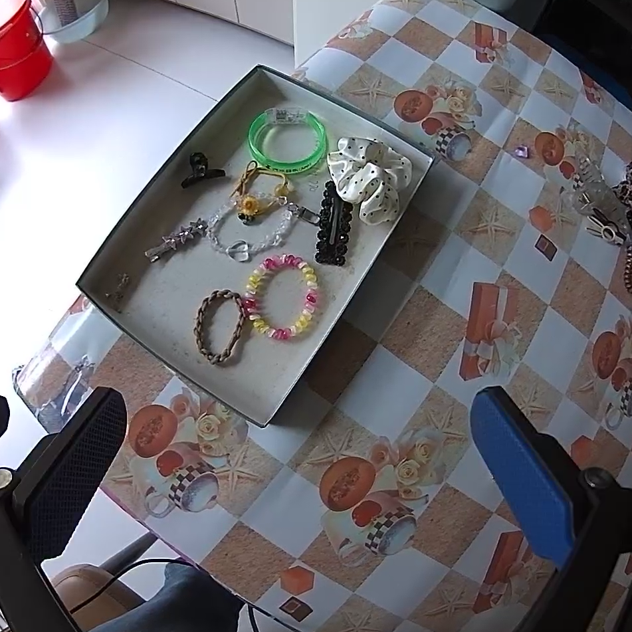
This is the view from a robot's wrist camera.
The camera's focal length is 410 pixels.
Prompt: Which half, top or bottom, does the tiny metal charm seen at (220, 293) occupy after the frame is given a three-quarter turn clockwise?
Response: Bottom

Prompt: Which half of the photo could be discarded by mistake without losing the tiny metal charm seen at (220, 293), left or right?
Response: Right

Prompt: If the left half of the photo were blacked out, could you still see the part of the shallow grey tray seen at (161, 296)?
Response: No

